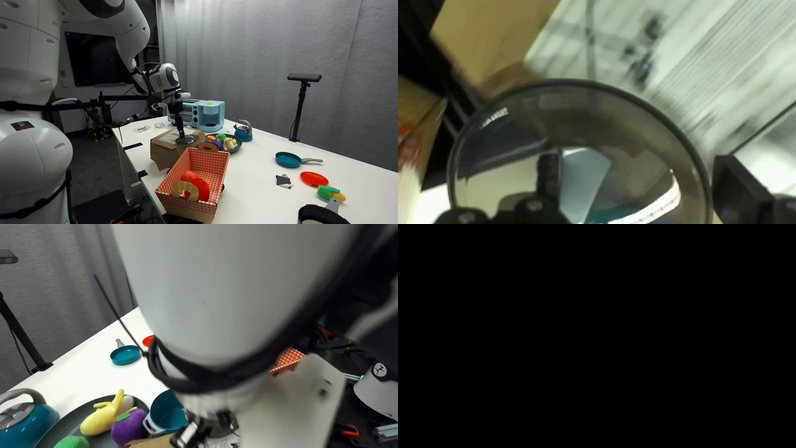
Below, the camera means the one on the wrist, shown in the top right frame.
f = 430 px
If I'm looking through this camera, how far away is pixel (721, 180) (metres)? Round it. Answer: roughly 0.16 m
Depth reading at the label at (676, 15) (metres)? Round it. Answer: roughly 0.16 m
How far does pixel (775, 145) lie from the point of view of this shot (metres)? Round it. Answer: roughly 0.18 m
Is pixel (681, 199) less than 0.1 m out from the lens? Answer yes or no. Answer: no
